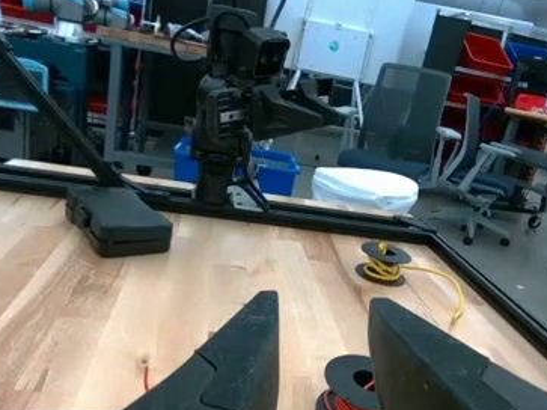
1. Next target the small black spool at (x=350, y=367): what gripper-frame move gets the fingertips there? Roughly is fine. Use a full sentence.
Expressed in the hand's own frame, the displacement to the small black spool at (x=350, y=367) is 2 inches to the right, 7 inches down and 9 inches forward.
